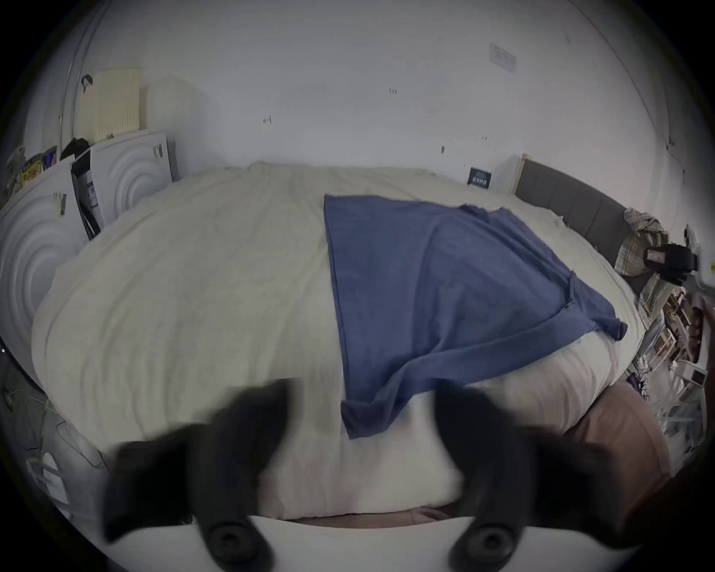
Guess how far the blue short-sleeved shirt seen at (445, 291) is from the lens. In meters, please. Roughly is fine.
Roughly 0.26 meters from the viewpoint.

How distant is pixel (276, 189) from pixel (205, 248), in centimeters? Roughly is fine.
31 centimeters or so.

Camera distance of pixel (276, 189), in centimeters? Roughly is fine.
I'd estimate 51 centimeters.

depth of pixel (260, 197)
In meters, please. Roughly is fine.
Looks like 0.45 meters.

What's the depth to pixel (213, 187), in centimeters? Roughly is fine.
It's roughly 54 centimeters from the lens.

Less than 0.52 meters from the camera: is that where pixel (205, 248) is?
yes

